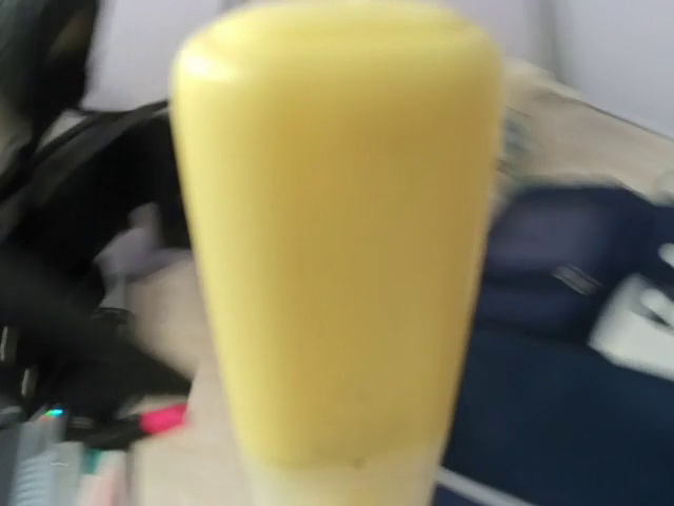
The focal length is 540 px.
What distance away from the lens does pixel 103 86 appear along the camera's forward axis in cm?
64.3

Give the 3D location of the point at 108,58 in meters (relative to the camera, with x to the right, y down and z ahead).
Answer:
(-0.281, -0.246, 0.628)

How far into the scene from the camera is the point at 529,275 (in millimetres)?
351

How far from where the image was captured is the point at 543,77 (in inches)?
21.88

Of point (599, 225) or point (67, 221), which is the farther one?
point (599, 225)

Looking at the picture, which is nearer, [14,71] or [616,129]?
[14,71]

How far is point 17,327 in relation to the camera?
157 mm

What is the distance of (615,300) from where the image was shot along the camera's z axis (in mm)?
297

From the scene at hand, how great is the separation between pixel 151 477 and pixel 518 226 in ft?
1.210

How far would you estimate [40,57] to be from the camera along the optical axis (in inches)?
5.33

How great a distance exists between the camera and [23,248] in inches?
6.71

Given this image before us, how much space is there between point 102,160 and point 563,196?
0.350 meters

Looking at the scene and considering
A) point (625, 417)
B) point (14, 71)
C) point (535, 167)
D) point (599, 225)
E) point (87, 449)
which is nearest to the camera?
point (14, 71)

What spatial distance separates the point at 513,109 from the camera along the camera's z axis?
0.554m

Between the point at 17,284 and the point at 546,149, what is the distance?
0.594 m

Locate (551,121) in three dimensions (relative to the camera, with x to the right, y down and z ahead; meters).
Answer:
(0.260, -0.156, 0.600)

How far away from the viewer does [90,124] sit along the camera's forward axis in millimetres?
203

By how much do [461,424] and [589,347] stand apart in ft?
0.280

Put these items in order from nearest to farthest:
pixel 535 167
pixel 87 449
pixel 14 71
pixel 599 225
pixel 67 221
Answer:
pixel 14 71, pixel 67 221, pixel 599 225, pixel 87 449, pixel 535 167

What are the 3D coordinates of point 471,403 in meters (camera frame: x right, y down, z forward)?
(0.075, 0.081, 0.279)

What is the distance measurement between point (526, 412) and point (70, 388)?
21.4 centimetres

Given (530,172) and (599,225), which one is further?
(530,172)

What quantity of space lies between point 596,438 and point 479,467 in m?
0.059
